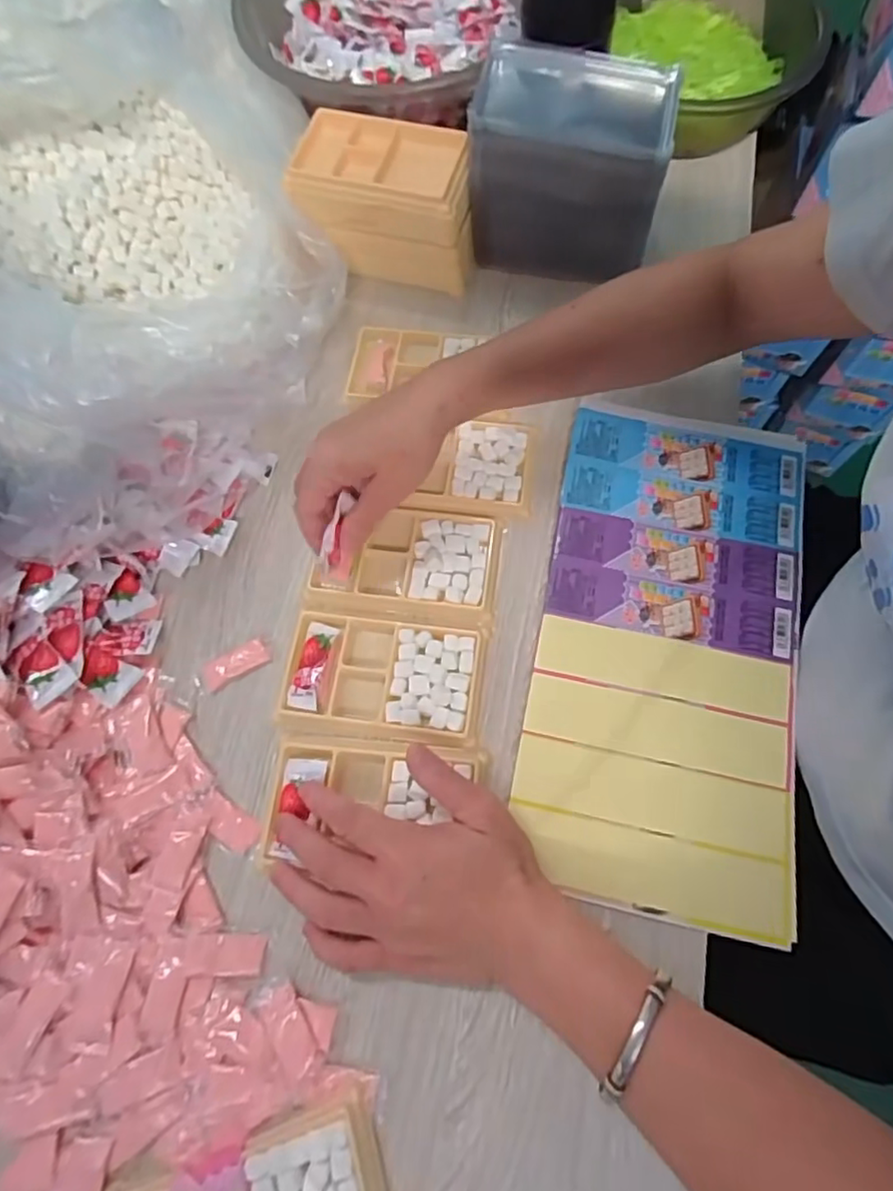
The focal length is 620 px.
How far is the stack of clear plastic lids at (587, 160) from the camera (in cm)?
47.7
